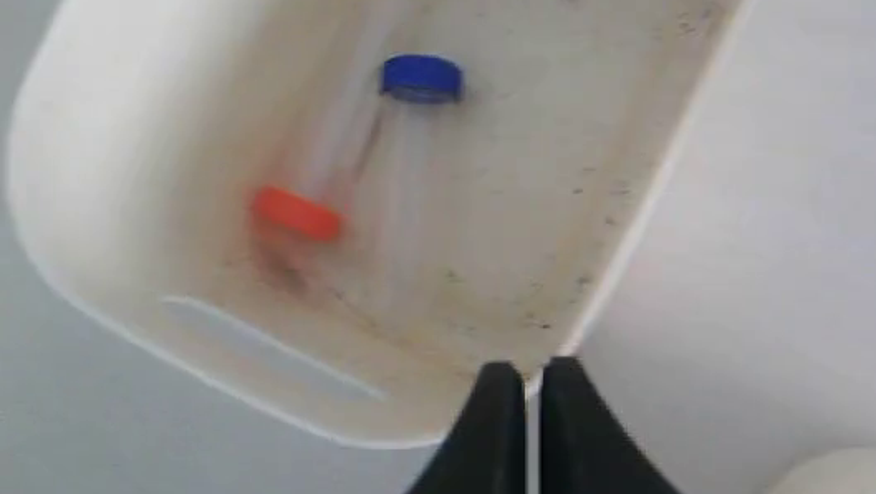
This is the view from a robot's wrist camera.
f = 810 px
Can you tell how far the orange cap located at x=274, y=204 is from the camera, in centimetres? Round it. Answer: 34 cm.
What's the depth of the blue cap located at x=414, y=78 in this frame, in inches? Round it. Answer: 13 in.
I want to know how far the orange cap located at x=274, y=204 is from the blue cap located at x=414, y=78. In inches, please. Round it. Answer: 3 in.
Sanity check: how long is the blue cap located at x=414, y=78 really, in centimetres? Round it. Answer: 3 cm.
